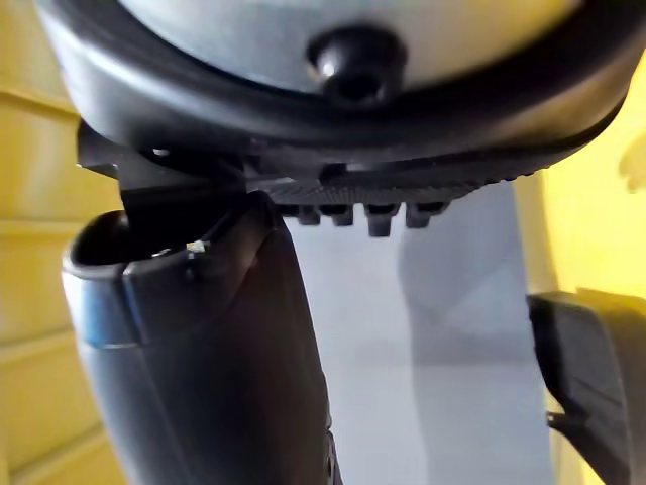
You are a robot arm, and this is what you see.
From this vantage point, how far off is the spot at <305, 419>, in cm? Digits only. 6.9
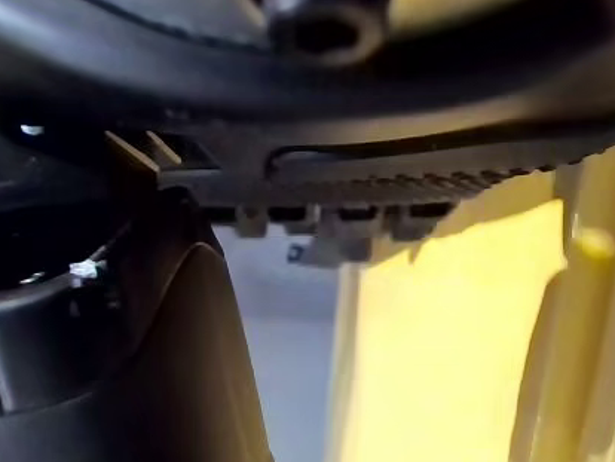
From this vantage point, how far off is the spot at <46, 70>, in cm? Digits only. 5.2
